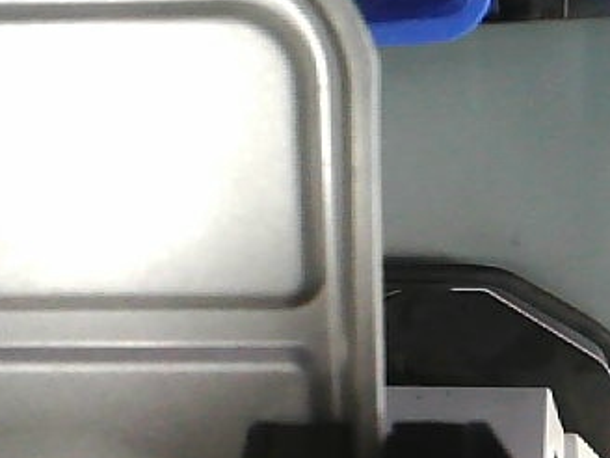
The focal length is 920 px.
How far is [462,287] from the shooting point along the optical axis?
1017 mm

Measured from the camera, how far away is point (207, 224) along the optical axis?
0.111m

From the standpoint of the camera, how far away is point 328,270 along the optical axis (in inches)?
4.36

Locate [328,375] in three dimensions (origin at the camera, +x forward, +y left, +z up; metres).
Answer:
(0.115, -0.003, -0.018)

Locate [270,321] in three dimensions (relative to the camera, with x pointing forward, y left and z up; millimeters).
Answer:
(114, 4, -11)

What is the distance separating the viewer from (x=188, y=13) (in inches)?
4.12

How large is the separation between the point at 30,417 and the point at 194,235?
34 mm

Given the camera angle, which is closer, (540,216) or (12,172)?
(12,172)

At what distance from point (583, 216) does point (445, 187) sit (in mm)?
234

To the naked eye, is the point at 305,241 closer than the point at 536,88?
Yes

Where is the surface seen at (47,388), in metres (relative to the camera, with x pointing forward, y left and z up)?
(0.121, 0.033, -0.021)

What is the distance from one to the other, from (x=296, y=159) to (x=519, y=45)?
1013 millimetres

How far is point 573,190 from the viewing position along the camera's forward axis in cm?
89.1

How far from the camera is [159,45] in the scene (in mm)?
106

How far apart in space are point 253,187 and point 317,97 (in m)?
0.013

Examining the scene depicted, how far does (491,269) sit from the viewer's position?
40.96 inches

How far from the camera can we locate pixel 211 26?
0.104 meters

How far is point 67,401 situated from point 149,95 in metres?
0.042

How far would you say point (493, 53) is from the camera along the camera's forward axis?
1.062 meters
